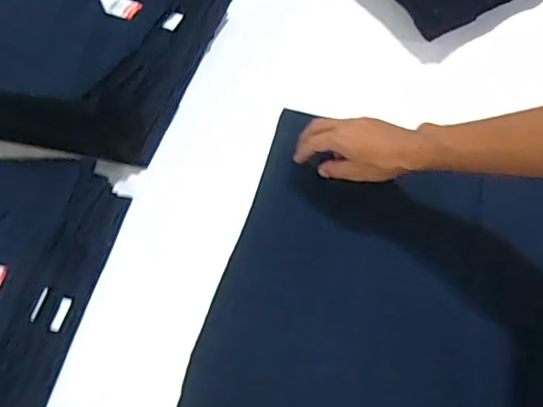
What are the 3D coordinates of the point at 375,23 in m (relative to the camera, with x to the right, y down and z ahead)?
(0.168, -0.292, 0.791)

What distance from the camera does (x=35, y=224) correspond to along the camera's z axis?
670 mm

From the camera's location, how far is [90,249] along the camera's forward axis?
2.235 ft

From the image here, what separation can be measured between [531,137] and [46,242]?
54.0 centimetres

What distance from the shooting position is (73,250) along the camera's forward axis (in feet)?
2.210

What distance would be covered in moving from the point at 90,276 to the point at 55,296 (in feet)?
0.122

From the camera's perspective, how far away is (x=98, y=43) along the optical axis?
67.8 cm

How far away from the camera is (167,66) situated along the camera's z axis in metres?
0.700

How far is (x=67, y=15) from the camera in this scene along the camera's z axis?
675 millimetres

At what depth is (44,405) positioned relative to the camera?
2.064ft

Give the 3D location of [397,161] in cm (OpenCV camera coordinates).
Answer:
(14.4, -4.9, 56.7)

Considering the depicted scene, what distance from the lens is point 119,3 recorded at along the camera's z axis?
2.192 ft

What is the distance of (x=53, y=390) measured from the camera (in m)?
0.646

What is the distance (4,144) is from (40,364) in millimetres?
318

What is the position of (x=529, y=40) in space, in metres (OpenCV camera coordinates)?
(0.456, -0.291, 0.818)
